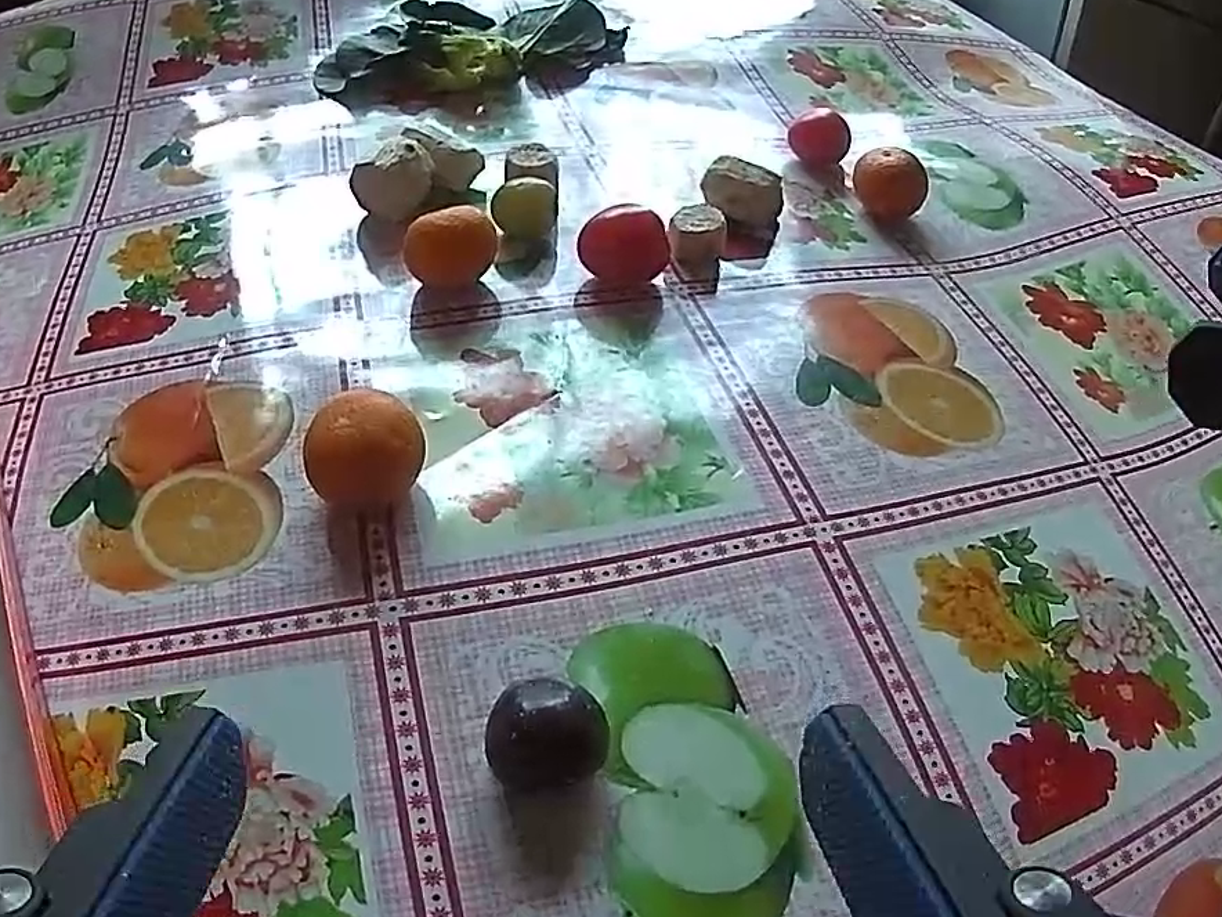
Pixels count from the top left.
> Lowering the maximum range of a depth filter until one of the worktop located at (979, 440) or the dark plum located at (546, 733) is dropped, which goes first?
the worktop
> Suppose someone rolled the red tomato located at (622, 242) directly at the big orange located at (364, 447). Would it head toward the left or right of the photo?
left
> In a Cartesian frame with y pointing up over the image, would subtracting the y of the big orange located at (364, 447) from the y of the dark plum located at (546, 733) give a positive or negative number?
negative
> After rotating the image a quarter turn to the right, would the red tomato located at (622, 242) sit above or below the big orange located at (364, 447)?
below
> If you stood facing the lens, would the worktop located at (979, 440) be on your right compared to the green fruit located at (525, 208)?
no
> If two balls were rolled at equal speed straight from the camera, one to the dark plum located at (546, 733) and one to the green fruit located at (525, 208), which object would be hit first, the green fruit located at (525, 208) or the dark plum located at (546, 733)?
the dark plum
